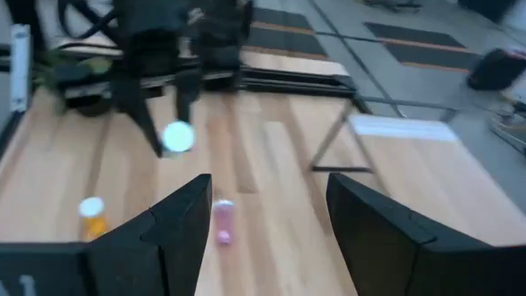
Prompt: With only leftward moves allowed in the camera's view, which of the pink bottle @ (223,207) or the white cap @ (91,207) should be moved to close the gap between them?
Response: the pink bottle

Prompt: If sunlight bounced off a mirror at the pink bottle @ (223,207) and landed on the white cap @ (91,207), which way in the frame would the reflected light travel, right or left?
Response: left

